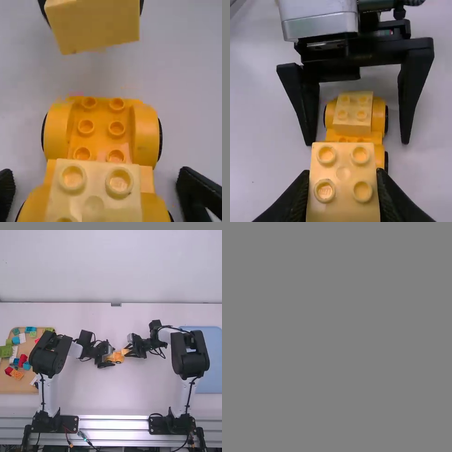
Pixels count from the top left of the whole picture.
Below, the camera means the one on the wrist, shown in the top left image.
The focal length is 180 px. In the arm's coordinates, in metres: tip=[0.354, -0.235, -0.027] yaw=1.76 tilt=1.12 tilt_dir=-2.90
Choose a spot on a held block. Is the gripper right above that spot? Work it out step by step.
Held block: pixel (93, 22)
Going straight down, the gripper lands at: (96, 178)
Offset right in the picture ≈ 0.004 m
Offset up in the picture ≈ 0.043 m
Picture right, in the arm's axes = (cos(yaw), sin(yaw)) = (cos(1.76), sin(1.76)) = (-0.188, 0.982)
Picture up, in the arm's axes = (-sin(yaw), cos(yaw)) = (-0.982, -0.188)
Move = offset right * picture right + offset up * picture up = 0.004 * (-0.188, 0.982) + 0.043 * (-0.982, -0.188) = (-0.043, -0.004) m
Goal = tip + move = (0.354, -0.235) + (-0.043, -0.004) = (0.311, -0.239) m
Length of the move = sqrt((-0.043)^2 + (-0.004)^2) = 0.043 m
Lined up (within 0.02 m)? 0.043 >= 0.02, so no
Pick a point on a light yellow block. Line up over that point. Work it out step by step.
Light yellow block: pixel (93, 187)
Going straight down, the gripper lands at: (96, 178)
Offset right in the picture ≈ 0.002 m
Offset up in the picture ≈ -0.013 m
Picture right, in the arm's axes = (cos(yaw), sin(yaw)) = (cos(1.76), sin(1.76)) = (-0.188, 0.982)
Picture up, in the arm's axes = (-sin(yaw), cos(yaw)) = (-0.982, -0.188)
Move = offset right * picture right + offset up * picture up = 0.002 * (-0.188, 0.982) + (-0.013) * (-0.982, -0.188) = (0.012, 0.004) m
Goal = tip + move = (0.354, -0.235) + (0.012, 0.004) = (0.366, -0.231) m
Length of the move = sqrt(0.012^2 + 0.004^2) = 0.013 m
Lined up before moving (within 0.02 m)? 0.013 < 0.02, so yes
